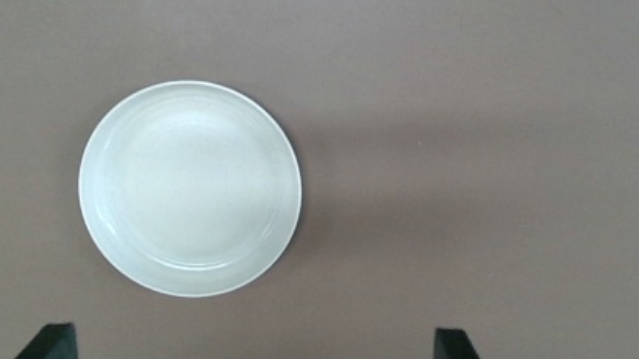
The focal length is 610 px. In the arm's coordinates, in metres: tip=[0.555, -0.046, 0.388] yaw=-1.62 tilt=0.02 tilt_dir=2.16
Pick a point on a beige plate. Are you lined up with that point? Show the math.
Beige plate: pixel (191, 189)
Spot straight below the gripper: (293, 130)
Error right in the picture ≈ -0.094 m
Error up in the picture ≈ -0.054 m
Picture right, in the arm's axes = (cos(yaw), sin(yaw)) = (cos(-1.62), sin(-1.62)) = (-0.049, -0.999)
Picture up, in the arm's axes = (-sin(yaw), cos(yaw)) = (0.999, -0.049)
Move = error right × picture right + error up × picture up = -0.094 × (-0.049, -0.999) + (-0.054) × (0.999, -0.049) = (-0.049, 0.097) m
Goal = tip + move = (0.555, -0.046) + (-0.049, 0.097) = (0.506, 0.051) m
Distance to move = √((-0.049)² + 0.097²) = 0.109 m
Lined up (within 0.02 m)? 0.109 ≥ 0.02, so no
